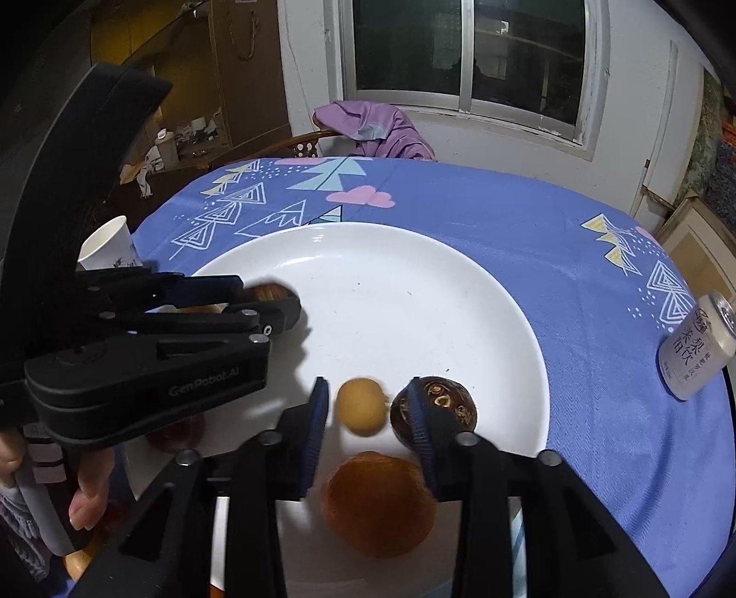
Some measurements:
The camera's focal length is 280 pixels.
[request] Could you check which is nearer to the camera, the point at (218, 470) or the point at (538, 123)? Tell me briefly.
[reply] The point at (218, 470) is closest.
[request] What's the depth of the point at (566, 274) in this frame? Tell me briefly.
[reply] About 22.9 cm.
[request] depth from camera for the point at (514, 350)
Tell me briefly.
[reply] I'd say 14.7 cm.
[request] Give me the range from the camera to the point at (386, 551). Tell me briefly.
[reply] The depth is 7.5 cm.
[request] Give an estimate of the distance between the point at (566, 274) and the point at (538, 123). Tell me briefly.
[reply] About 113.3 cm, straight-line.
